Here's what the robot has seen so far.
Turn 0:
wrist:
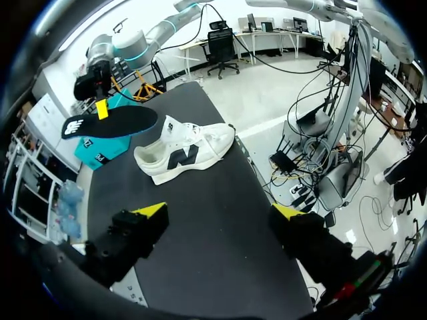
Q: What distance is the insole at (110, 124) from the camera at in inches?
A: 8.6 inches
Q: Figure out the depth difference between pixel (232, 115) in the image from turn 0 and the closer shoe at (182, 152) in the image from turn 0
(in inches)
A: 52.3 inches
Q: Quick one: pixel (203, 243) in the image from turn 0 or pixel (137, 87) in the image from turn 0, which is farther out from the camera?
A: Pixel (137, 87) in the image from turn 0
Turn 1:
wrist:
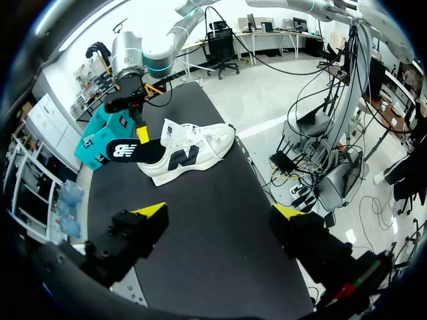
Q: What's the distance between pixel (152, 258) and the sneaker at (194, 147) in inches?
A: 12.7 inches
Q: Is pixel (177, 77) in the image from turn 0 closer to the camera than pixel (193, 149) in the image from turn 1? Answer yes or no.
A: No
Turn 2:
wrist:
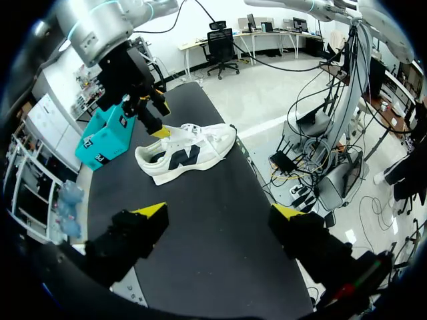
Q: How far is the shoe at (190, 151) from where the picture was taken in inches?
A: 14.0 inches
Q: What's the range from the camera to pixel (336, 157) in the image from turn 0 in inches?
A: 29.0 inches
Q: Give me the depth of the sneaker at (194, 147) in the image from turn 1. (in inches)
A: 14.1 inches
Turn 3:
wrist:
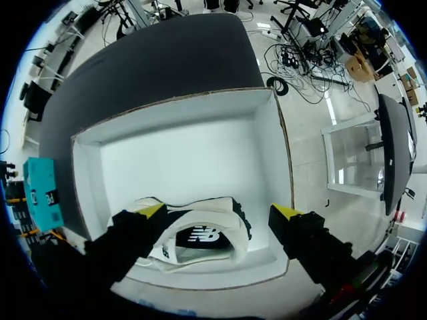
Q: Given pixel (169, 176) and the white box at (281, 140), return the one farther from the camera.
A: Pixel (169, 176)
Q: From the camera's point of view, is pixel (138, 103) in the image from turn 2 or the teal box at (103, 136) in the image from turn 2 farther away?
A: The teal box at (103, 136) in the image from turn 2
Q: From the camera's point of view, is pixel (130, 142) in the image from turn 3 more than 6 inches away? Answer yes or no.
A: Yes
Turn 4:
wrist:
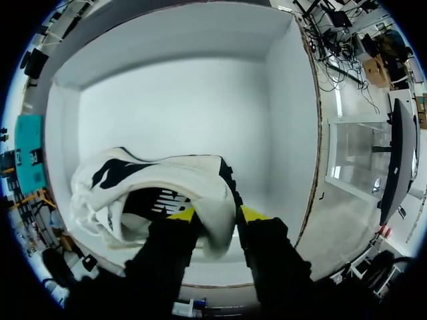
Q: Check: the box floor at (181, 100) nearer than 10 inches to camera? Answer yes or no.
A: Yes
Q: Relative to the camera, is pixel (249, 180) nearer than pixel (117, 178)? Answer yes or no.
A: No
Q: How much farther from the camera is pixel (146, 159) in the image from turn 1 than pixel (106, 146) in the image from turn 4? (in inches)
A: 5.6 inches
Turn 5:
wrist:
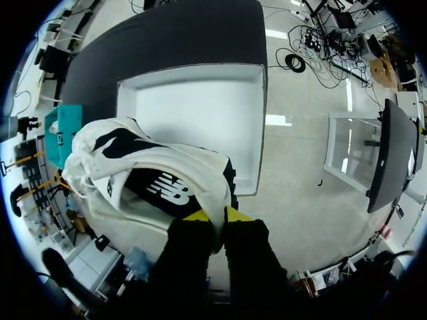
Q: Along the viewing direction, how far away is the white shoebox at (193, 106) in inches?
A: 14.8 inches
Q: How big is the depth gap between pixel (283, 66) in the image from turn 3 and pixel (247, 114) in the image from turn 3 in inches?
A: 30.2 inches
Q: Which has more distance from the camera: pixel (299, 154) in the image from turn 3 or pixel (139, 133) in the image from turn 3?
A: Pixel (299, 154) in the image from turn 3
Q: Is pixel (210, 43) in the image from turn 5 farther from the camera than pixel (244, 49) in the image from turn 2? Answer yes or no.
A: No
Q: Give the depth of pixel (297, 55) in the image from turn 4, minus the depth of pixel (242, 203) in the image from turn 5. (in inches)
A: -47.6 inches
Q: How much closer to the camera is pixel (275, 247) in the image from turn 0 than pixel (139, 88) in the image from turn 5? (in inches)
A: 5.3 inches
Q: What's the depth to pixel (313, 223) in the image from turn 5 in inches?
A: 50.7 inches
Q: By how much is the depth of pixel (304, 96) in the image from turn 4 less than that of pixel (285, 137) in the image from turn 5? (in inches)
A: 40.1 inches
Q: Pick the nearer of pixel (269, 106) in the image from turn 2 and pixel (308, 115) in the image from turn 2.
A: Pixel (308, 115) in the image from turn 2
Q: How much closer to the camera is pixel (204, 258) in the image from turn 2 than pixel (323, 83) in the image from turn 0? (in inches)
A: 60.9 inches
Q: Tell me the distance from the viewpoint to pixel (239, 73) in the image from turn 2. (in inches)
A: 92.9 inches
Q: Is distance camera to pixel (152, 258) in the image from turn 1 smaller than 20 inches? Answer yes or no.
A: Yes
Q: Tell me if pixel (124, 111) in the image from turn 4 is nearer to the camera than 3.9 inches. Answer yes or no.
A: No
